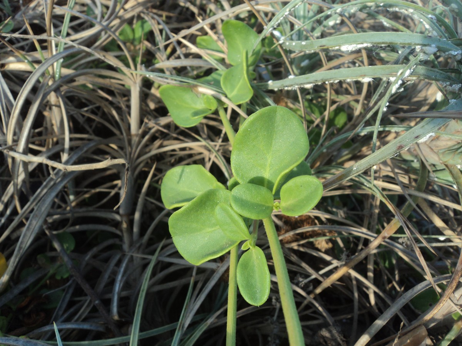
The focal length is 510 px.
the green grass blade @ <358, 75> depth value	203 millimeters
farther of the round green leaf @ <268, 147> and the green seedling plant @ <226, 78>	The green seedling plant
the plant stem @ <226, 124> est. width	4 millimeters
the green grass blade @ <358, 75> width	5 millimeters
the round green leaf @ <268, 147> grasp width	32 millimeters
